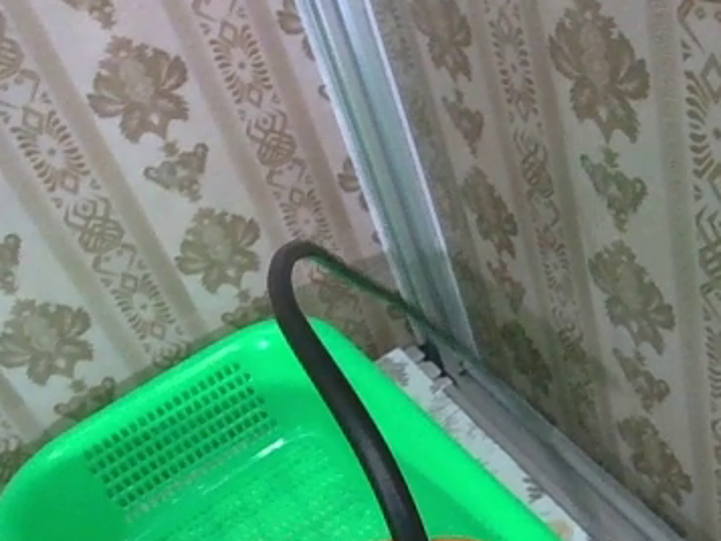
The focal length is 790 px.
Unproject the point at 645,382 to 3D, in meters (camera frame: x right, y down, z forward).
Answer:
(0.169, 0.067, 0.457)

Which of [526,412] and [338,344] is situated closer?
[338,344]

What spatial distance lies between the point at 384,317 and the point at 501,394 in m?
0.12

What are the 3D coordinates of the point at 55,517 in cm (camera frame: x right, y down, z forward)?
(-21.2, 17.3, 56.1)

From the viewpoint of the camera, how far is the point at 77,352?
598 mm

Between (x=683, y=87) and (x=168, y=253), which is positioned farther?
(x=168, y=253)

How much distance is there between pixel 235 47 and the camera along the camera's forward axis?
0.56m

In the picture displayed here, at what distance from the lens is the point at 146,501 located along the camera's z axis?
2.013 feet

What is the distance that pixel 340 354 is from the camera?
558mm

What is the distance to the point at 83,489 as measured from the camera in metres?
0.58

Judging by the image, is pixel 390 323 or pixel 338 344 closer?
pixel 338 344

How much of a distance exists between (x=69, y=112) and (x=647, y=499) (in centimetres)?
47.1

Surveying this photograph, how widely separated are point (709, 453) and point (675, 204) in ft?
0.53

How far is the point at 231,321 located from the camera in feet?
2.11

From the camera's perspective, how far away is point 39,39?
0.51 meters

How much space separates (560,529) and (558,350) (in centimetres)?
12.1

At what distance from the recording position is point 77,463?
0.58m

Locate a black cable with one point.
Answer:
[348, 422]
